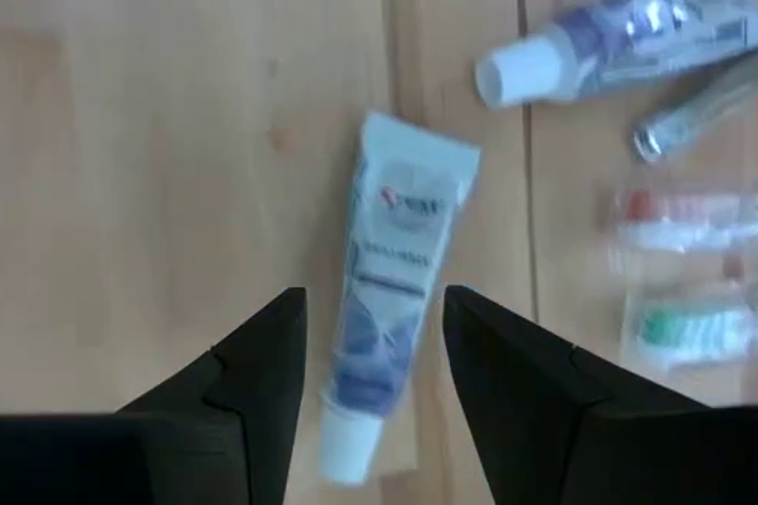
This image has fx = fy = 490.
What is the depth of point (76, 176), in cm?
12.9
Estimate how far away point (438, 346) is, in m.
0.16
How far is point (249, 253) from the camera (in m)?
0.14
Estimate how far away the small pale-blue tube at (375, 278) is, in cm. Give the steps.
Physical size ≈ 9.6 cm
Edges: (318, 449), (426, 131)
Size in the image = sqrt((426 - 318)^2 + (449 - 131)^2) = 336 px
Depth = focal length * physical size / size in the image = 490 * 9.6 / 336 = 14.0 cm
